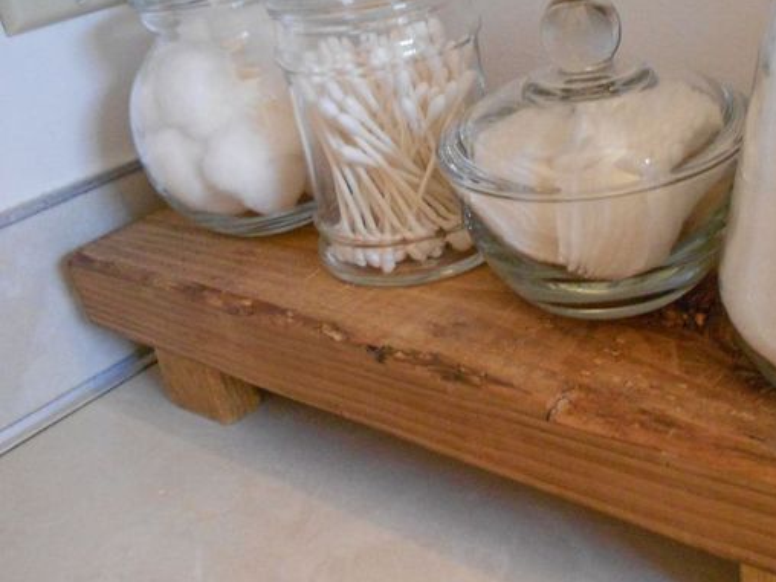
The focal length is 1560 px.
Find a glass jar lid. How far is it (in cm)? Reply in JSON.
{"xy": [590, 119], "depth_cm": 60.3}
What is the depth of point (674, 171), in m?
0.59
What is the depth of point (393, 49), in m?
0.68
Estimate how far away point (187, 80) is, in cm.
73.9
